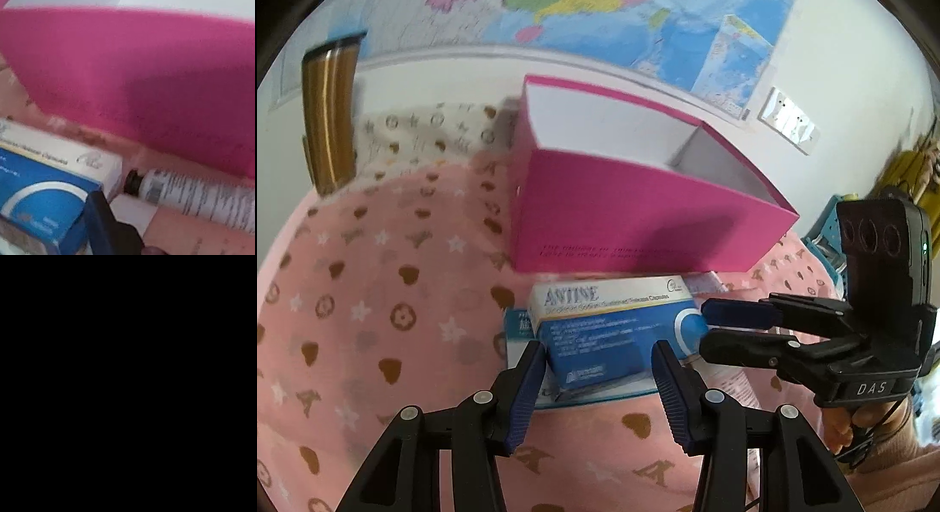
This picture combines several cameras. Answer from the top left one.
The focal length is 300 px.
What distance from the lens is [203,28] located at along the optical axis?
106mm

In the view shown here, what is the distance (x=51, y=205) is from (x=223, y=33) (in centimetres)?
10.0

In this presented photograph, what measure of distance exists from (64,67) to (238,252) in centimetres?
14.0

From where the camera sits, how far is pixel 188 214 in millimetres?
139

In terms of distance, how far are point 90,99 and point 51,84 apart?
3.1 cm

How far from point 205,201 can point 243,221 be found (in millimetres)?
25

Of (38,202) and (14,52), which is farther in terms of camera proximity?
(14,52)

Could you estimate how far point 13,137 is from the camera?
0.16 m

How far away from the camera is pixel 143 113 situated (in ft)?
0.57

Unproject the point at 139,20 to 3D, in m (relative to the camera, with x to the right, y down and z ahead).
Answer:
(0.007, -0.043, 0.118)

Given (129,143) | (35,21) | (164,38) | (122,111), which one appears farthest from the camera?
(129,143)

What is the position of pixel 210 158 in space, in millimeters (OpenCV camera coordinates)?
(51, 18, 176)

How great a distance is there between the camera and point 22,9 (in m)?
0.14

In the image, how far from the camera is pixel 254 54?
10.4 centimetres

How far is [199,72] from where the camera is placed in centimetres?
12.7

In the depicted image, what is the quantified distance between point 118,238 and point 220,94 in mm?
78

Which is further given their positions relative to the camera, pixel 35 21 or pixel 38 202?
pixel 35 21

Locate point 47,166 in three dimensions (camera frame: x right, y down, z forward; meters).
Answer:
(-0.039, 0.020, 0.142)

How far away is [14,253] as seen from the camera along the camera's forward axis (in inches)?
5.76

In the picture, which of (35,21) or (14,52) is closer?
(35,21)

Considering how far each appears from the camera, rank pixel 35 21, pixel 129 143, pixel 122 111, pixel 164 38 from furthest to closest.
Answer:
pixel 129 143, pixel 122 111, pixel 35 21, pixel 164 38

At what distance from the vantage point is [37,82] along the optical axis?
0.672 feet

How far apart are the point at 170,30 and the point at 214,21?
20 mm
